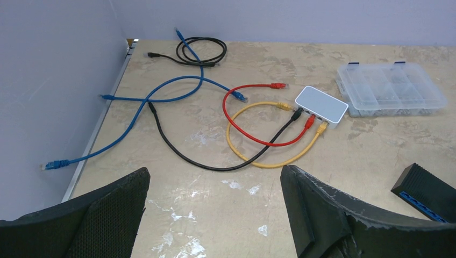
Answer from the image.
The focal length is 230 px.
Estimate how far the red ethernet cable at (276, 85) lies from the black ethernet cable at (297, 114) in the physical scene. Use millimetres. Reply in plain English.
99 mm
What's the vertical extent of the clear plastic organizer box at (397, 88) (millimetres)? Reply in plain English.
I'd say 43 mm.
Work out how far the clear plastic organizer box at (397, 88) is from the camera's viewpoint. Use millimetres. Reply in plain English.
Close to 513 mm.
